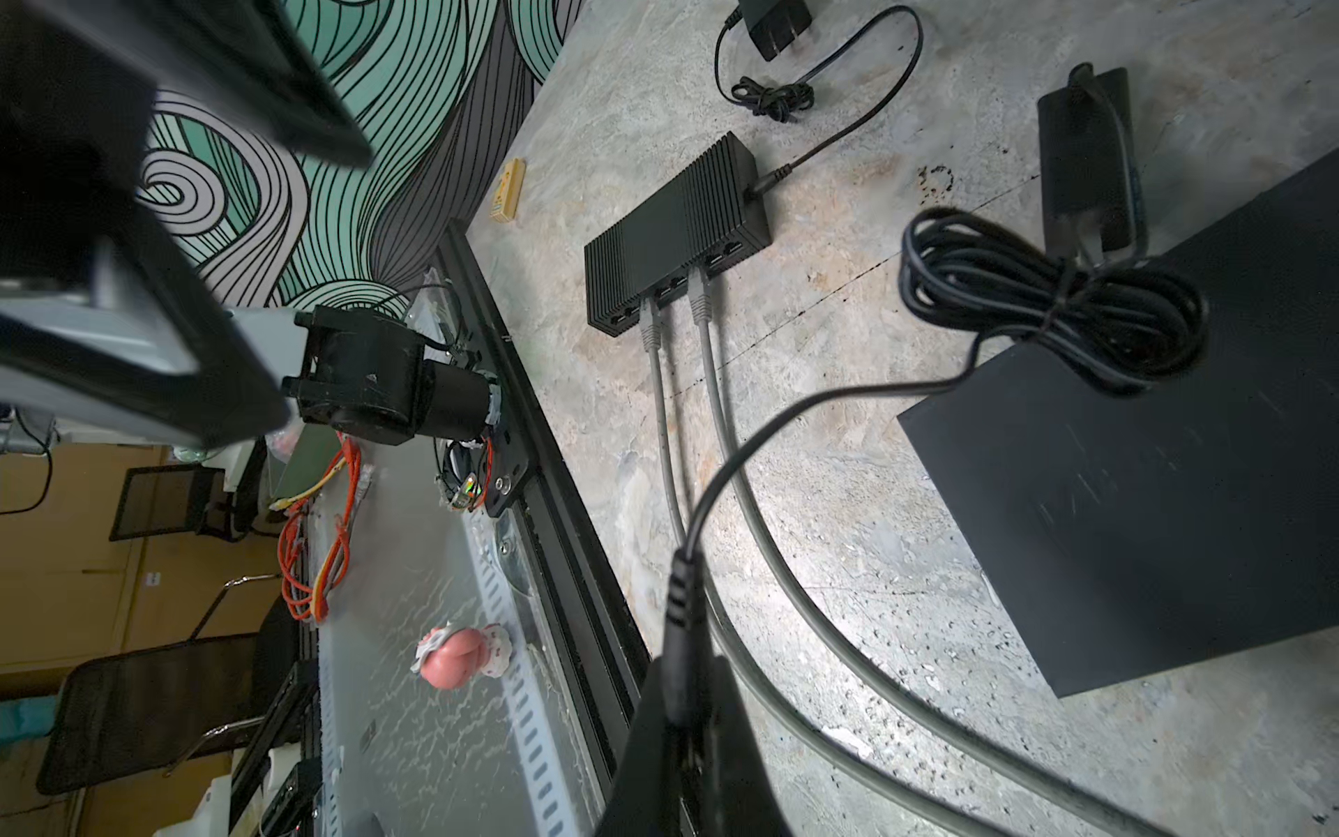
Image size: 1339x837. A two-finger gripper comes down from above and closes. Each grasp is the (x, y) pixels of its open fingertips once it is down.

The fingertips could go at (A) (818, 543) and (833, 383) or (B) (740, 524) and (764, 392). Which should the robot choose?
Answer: B

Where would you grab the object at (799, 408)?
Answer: [[720, 472], [797, 429]]

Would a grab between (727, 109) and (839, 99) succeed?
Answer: Yes

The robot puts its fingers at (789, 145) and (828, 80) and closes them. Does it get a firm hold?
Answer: Yes

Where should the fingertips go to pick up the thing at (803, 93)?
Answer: [[725, 110], [840, 101]]

